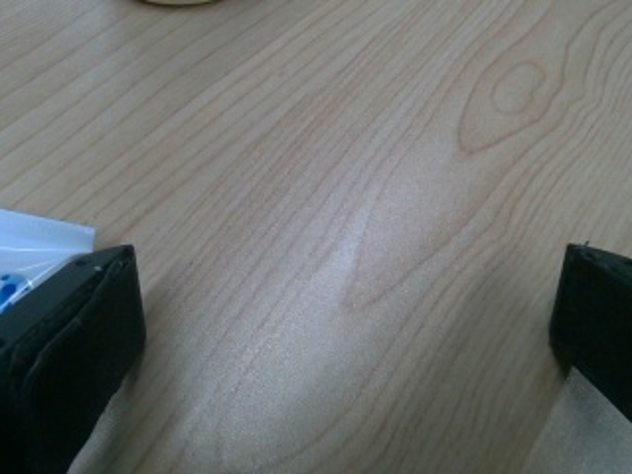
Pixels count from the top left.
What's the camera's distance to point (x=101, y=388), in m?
About 0.069 metres.
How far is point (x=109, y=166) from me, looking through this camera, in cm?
11.6 centimetres or so.
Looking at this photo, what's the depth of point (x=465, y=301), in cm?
The depth is 10.1 centimetres.
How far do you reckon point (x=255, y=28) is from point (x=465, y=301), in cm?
Roughly 10.9 centimetres in a straight line.
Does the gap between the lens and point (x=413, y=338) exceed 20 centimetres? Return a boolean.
False
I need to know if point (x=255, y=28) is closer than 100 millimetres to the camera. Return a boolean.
False
